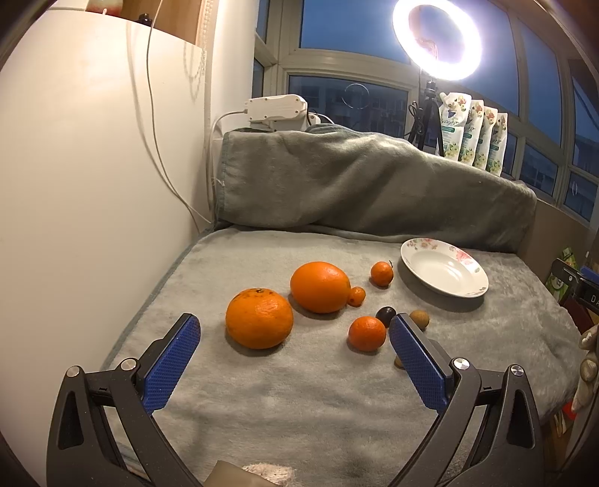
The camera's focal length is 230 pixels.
Which half of the photo could you skip when looking for the part of the white floral plate at (440, 264), right or left? left
Suppose a toy car drives from the white floral plate at (440, 264) straight to the photo's left side. Does it have to cross the middle of the photo? yes
